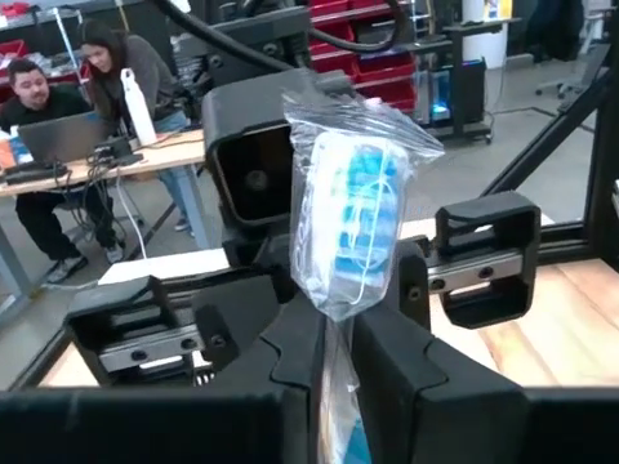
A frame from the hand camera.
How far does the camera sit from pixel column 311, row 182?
around 3.7 in

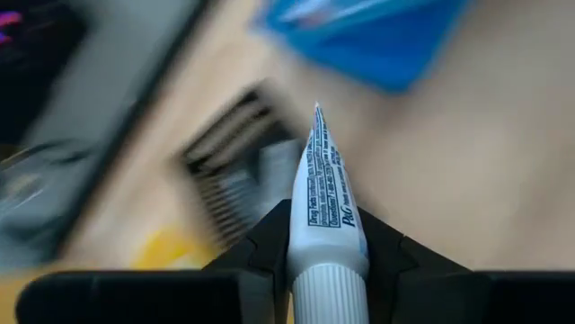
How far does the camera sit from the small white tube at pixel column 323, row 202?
around 3.1 in

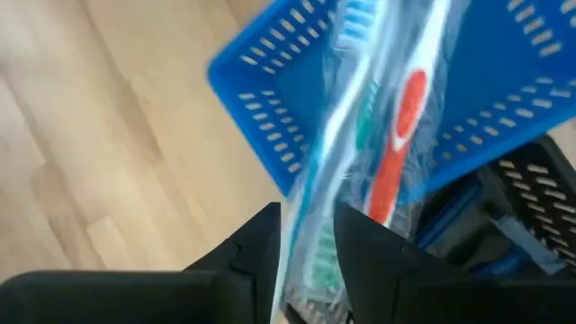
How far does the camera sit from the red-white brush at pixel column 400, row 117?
around 5.0 in

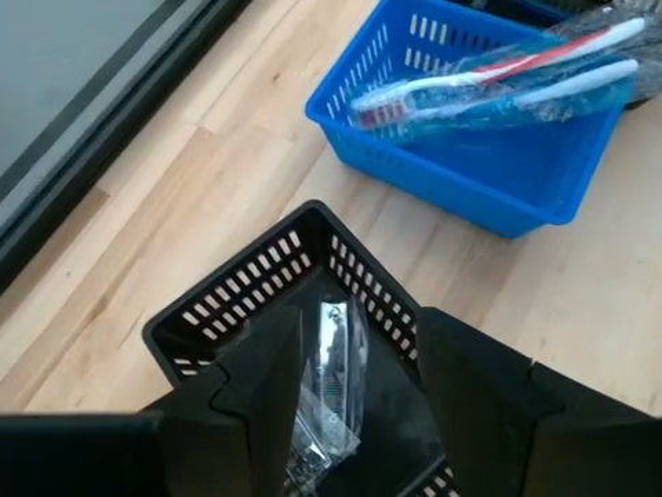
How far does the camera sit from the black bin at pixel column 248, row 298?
around 9.9 in

